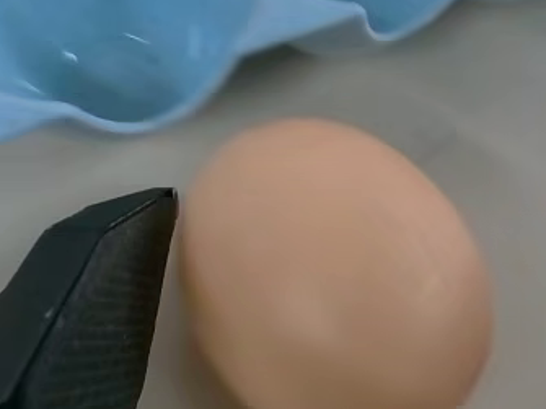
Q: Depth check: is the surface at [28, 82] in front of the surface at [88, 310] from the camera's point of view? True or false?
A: False.
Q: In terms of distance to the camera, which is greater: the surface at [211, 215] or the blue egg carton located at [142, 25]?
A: The blue egg carton located at [142, 25] is the more distant one.
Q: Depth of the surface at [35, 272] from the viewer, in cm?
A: Roughly 7.1 cm.
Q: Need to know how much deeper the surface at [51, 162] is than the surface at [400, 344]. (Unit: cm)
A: 4.3 cm more distance.
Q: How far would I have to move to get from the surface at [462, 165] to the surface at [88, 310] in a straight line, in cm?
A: Straight line: 8.1 cm.
